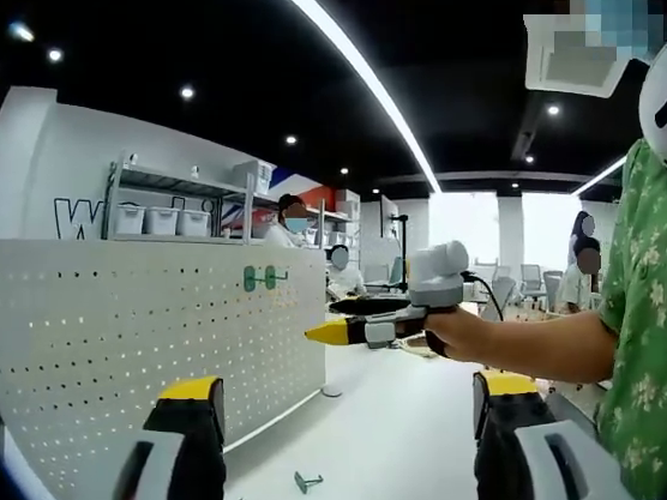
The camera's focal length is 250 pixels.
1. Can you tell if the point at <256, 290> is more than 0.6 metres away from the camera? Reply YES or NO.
NO
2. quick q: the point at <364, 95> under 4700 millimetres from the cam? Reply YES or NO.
YES
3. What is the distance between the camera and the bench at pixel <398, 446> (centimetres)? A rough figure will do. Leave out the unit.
36
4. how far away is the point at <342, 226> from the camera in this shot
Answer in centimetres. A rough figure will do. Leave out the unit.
504
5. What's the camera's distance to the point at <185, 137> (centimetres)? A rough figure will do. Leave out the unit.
248
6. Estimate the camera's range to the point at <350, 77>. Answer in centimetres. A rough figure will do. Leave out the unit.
226
